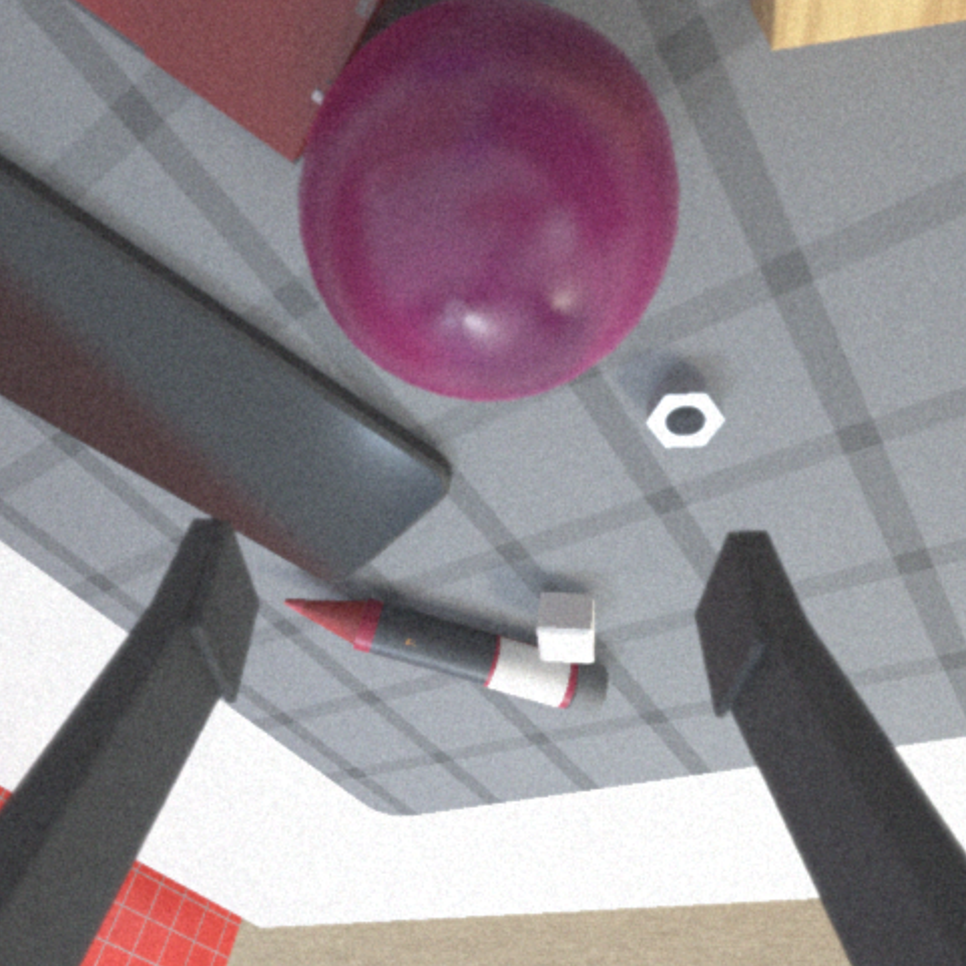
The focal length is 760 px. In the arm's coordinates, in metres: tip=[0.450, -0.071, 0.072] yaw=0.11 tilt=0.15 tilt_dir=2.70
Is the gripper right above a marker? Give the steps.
Marker: pixel (460, 651)
Going straight down, the gripper lands at: (527, 299)
Gap right in the picture ≈ -0.013 m
Gap up in the picture ≈ -0.130 m
Picture right, in the arm's axes = (cos(yaw), sin(yaw)) = (cos(0.11), sin(0.11)) = (0.994, 0.110)
Picture up, in the arm's axes = (-sin(yaw), cos(yaw)) = (-0.110, 0.994)
Move = gap right * picture right + gap up * picture up = -0.013 * (0.994, 0.110) + (-0.130) * (-0.110, 0.994) = (0.001, -0.131) m
New position = tip + move = (0.450, -0.071) + (0.001, -0.131) = (0.451, -0.202) m
Distance to move = sqrt(0.001^2 + (-0.131)^2) = 0.131 m
Lined up (within 0.02 m)? 0.131 >= 0.02, so no
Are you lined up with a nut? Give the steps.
Nut: pixel (687, 424)
Going straight down, the gripper lands at: (527, 299)
Gap right in the picture ≈ 0.044 m
Gap up in the picture ≈ -0.031 m
Picture right, in the arm's axes = (cos(yaw), sin(yaw)) = (cos(0.11), sin(0.11)) = (0.994, 0.110)
Picture up, in the arm's axes = (-sin(yaw), cos(yaw)) = (-0.110, 0.994)
Move = gap right * picture right + gap up * picture up = 0.044 * (0.994, 0.110) + (-0.031) * (-0.110, 0.994) = (0.047, -0.026) m
New position = tip + move = (0.450, -0.071) + (0.047, -0.026) = (0.497, -0.097) m
Distance to move = sqrt(0.047^2 + (-0.026)^2) = 0.054 m
Lined up (within 0.02 m)? 0.054 >= 0.02, so no
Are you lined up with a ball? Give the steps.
Ball: pixel (489, 197)
Going straight down, the gripper lands at: (527, 299)
Gap right in the picture ≈ -0.002 m
Gap up in the picture ≈ 0.051 m
Picture right, in the arm's axes = (cos(yaw), sin(yaw)) = (cos(0.11), sin(0.11)) = (0.994, 0.110)
Picture up, in the arm's axes = (-sin(yaw), cos(yaw)) = (-0.110, 0.994)
Move = gap right * picture right + gap up * picture up = -0.002 * (0.994, 0.110) + 0.051 * (-0.110, 0.994) = (-0.008, 0.050) m
New position = tip + move = (0.450, -0.071) + (-0.008, 0.050) = (0.442, -0.021) m
Distance to move = sqrt((-0.008)^2 + 0.050^2) = 0.051 m
Lined up (within 0.02 m)? 0.051 >= 0.02, so no
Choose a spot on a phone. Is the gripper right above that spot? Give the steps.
Phone: pixel (155, 370)
Going straight down, the gripper lands at: (527, 299)
Gap right in the picture ≈ -0.099 m
Gap up in the picture ≈ -0.026 m
Picture right, in the arm's axes = (cos(yaw), sin(yaw)) = (cos(0.11), sin(0.11)) = (0.994, 0.110)
Picture up, in the arm's axes = (-sin(yaw), cos(yaw)) = (-0.110, 0.994)
Move = gap right * picture right + gap up * picture up = -0.099 * (0.994, 0.110) + (-0.026) * (-0.110, 0.994) = (-0.096, -0.037) m
New position = tip + move = (0.450, -0.071) + (-0.096, -0.037) = (0.354, -0.108) m
Distance to move = sqrt((-0.096)^2 + (-0.037)^2) = 0.103 m
Lined up (within 0.02 m)? 0.103 >= 0.02, so no
